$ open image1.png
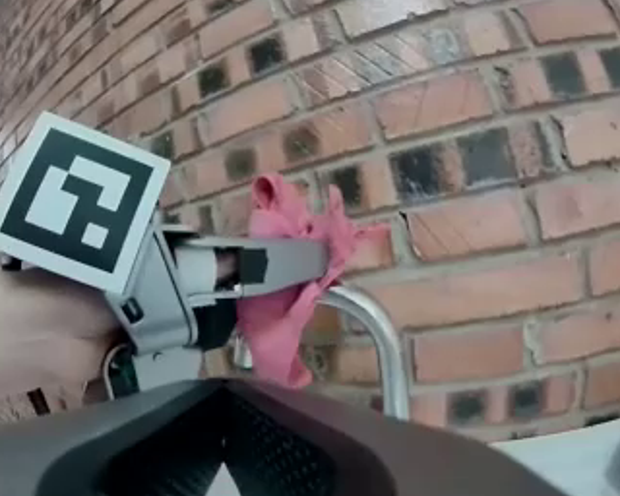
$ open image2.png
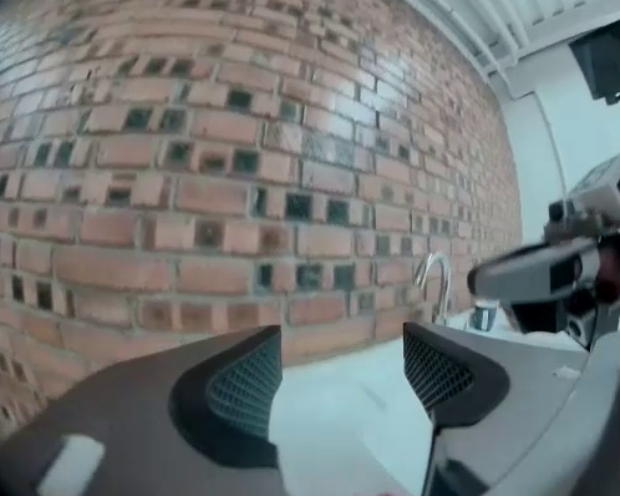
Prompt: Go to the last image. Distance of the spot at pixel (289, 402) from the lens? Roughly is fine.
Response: 27 cm

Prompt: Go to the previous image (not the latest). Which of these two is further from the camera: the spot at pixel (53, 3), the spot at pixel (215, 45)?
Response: the spot at pixel (53, 3)

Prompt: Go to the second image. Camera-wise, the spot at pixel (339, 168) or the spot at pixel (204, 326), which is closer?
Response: the spot at pixel (204, 326)

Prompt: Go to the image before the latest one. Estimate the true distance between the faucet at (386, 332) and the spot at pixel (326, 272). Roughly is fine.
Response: 7 cm

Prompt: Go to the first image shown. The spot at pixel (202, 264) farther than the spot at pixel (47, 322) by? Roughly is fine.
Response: 5 cm

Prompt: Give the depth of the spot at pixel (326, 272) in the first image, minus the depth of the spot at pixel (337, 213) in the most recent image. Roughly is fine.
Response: -15 cm

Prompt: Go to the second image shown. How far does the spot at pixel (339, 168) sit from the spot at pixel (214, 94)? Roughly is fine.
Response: 28 cm

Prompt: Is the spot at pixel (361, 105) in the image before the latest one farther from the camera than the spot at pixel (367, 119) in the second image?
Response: no

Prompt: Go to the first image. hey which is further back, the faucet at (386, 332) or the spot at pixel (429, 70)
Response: the spot at pixel (429, 70)

